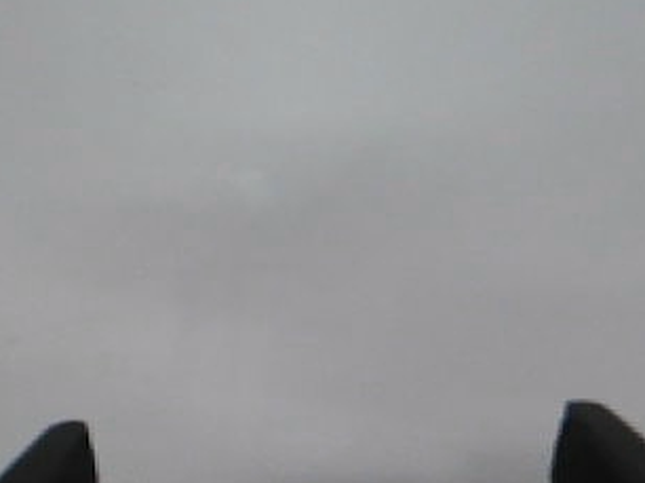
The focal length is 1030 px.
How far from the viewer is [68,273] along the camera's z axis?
0.257m

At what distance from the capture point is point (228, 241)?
0.242 metres

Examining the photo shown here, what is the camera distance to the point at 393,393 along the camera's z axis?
226 mm

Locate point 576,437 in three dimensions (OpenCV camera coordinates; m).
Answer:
(0.026, 0.020, 0.108)

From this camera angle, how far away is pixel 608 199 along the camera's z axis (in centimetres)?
21.1

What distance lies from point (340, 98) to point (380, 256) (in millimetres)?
37

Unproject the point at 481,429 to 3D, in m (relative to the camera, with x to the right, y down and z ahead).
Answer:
(0.034, 0.040, 0.220)

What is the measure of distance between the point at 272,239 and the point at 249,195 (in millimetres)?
12

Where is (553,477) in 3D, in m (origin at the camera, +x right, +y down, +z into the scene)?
(0.026, 0.027, 0.118)

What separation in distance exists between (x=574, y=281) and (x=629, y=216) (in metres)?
0.017

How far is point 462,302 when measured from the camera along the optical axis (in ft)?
0.730

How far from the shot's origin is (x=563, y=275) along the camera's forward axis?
215mm

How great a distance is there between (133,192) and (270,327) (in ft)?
0.159

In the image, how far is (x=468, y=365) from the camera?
222 mm

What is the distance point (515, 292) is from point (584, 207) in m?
0.023

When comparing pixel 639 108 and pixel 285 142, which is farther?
pixel 285 142

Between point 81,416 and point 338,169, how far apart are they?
0.087 m

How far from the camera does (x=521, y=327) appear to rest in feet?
0.716

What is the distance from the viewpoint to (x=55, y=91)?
0.260 meters
